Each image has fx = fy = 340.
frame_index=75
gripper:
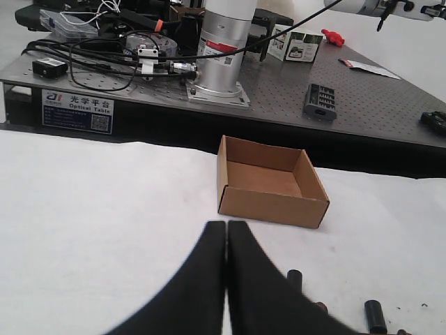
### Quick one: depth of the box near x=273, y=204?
47.8 cm

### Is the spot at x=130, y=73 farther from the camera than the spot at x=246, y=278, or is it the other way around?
the spot at x=130, y=73

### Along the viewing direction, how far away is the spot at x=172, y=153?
59.1 cm

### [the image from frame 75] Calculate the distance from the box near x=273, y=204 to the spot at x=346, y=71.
92.2 cm

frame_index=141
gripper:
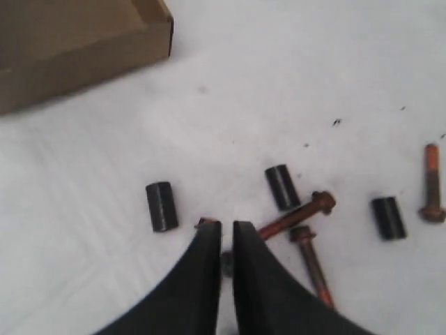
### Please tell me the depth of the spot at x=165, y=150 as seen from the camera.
23.9 cm

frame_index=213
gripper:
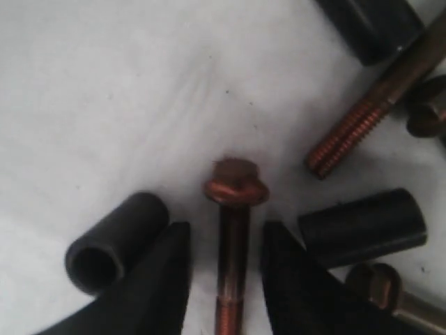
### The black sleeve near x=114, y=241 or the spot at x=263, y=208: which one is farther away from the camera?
the spot at x=263, y=208

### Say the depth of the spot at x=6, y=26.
10.8 cm

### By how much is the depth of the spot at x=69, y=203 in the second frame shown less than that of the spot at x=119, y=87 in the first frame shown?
43.0 cm

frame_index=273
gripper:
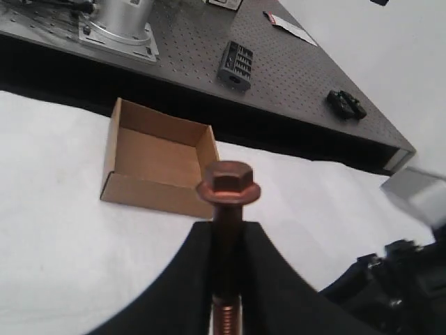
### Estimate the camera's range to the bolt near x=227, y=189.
10.2 cm

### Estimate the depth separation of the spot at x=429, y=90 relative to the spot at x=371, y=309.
70.2 cm

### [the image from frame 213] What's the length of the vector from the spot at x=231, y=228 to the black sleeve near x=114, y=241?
3.3 cm

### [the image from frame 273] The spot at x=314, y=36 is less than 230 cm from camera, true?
yes

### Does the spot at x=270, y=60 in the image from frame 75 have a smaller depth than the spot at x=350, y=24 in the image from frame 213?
no

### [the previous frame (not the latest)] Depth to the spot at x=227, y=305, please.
11.0 cm

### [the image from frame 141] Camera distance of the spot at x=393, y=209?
23.5 cm

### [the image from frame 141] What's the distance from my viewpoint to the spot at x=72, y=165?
22.7 cm

